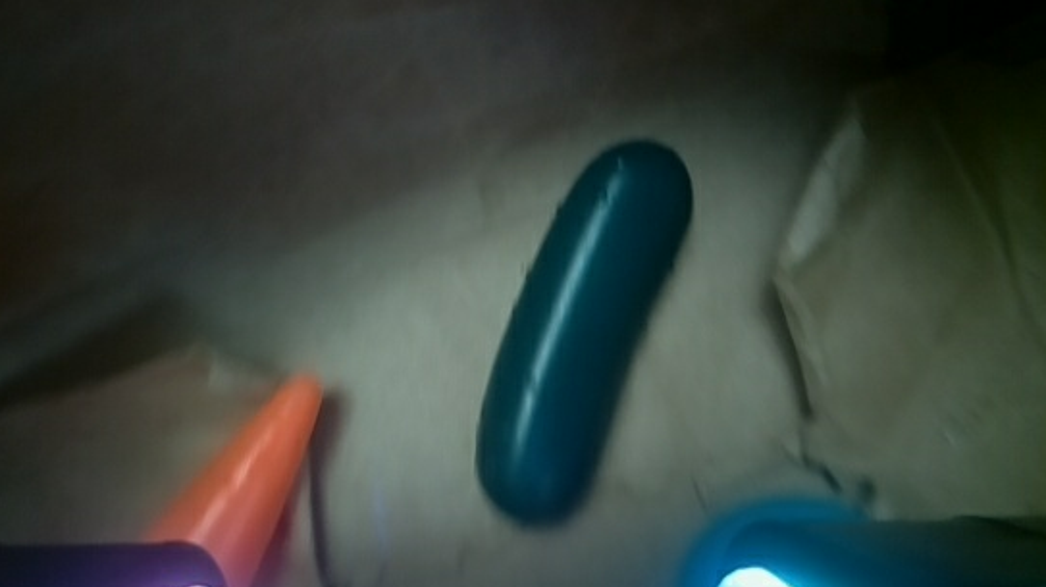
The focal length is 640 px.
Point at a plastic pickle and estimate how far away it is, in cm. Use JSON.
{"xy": [584, 331], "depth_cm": 11.4}
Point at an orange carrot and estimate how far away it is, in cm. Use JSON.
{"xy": [241, 472], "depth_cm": 12.2}
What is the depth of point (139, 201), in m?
0.121
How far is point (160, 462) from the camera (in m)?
0.134
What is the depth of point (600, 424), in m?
0.118
